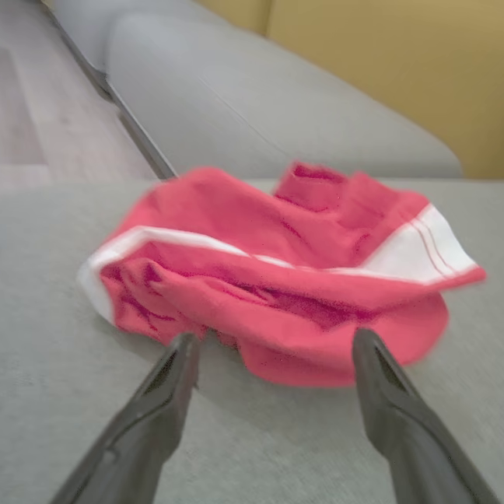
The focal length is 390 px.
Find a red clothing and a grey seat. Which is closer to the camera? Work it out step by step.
Red clothing: at (330, 257), depth ~ 23.4 cm
Grey seat: at (236, 107), depth ~ 76.0 cm
Compare the depths: 23.4 < 76.0
Answer: red clothing
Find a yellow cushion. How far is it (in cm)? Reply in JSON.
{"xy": [485, 67], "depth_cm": 85.4}
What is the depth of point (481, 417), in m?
0.279
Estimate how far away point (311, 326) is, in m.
0.198
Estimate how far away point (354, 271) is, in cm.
21.2
